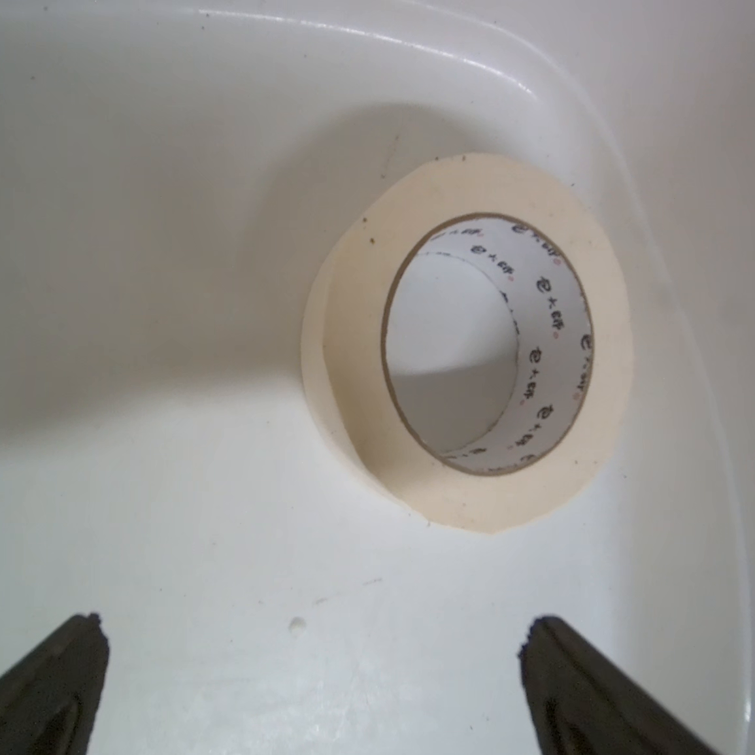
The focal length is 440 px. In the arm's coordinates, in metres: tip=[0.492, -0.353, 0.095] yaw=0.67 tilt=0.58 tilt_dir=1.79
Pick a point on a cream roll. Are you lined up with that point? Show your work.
Cream roll: pixel (472, 503)
Where the gripper would land: (265, 546)
Offset right in the picture ~ 0.062 m
Offset up in the picture ~ 0.019 m
Picture right, in the arm's axes = (cos(yaw), sin(yaw)) = (cos(0.67), sin(0.67)) = (0.784, 0.621)
Picture up, in the arm's axes = (-sin(yaw), cos(yaw)) = (-0.621, 0.784)
Move = offset right * picture right + offset up * picture up = 0.062 * (0.784, 0.621) + 0.019 * (-0.621, 0.784) = (0.037, 0.053) m
Goal = tip + move = (0.492, -0.353) + (0.037, 0.053) = (0.529, -0.300) m
Distance to move = sqrt(0.037**2 + 0.053**2) = 0.065 m
Lined up (within 0.02 m)? 0.065 >= 0.02, so no
